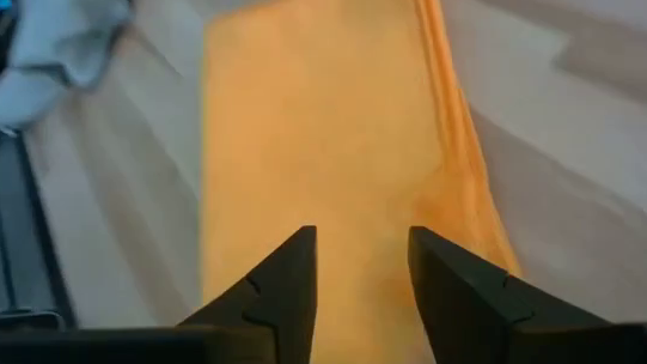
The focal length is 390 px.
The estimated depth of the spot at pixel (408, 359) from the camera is 152mm.
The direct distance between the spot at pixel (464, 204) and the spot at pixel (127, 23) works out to 369mm.
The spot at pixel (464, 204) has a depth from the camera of 151mm.
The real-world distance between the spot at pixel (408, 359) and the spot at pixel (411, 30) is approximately 147mm.
